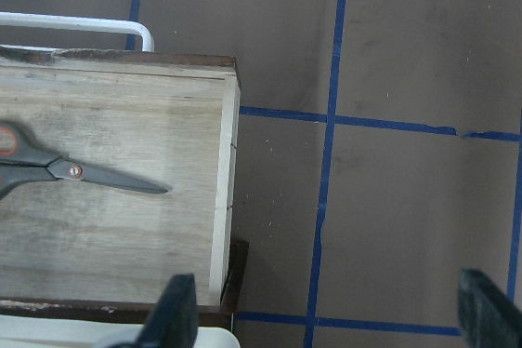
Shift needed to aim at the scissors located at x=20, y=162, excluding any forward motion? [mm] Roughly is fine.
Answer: 246 millimeters to the left, 5 millimeters up
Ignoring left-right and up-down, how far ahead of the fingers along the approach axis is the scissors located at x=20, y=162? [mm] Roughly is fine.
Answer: About 207 millimeters
